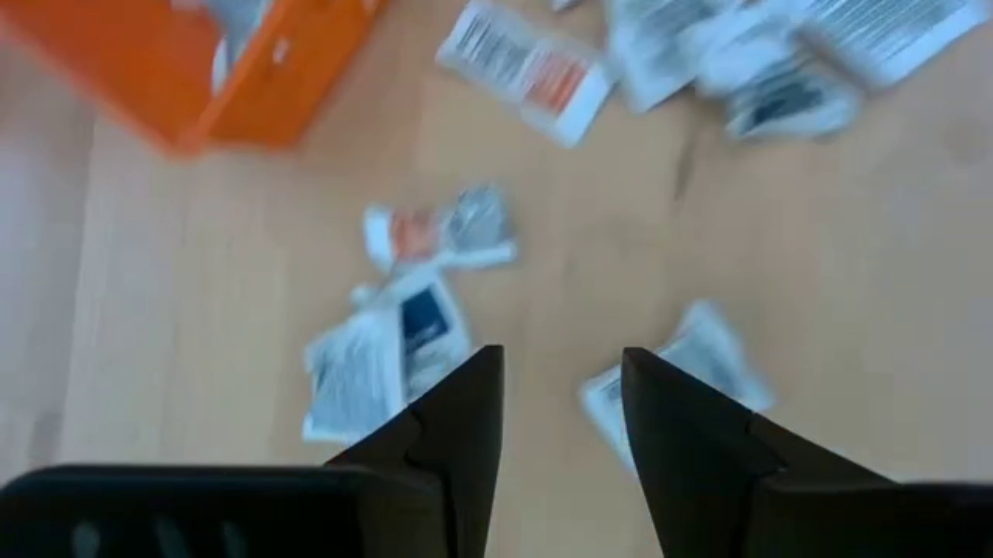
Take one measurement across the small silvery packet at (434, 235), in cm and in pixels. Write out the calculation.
Physical size ≈ 5.5 cm
Edges: (366, 249), (509, 220)
Size in the image = √((509 - 366)² + (249 - 220)²) = 146 px
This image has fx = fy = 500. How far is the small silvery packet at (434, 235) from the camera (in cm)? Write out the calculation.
Distance from the camera = focal length · physical size / size in the image = 500 · 5.5 / 146 = 18.8 cm
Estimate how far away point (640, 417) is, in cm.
9.2
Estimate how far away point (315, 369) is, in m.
0.187
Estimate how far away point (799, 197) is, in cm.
16.7
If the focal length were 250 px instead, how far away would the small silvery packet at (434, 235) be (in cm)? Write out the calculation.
Distance from the camera = focal length · physical size / size in the image = 250 · 5.5 / 146 = 9.4 cm
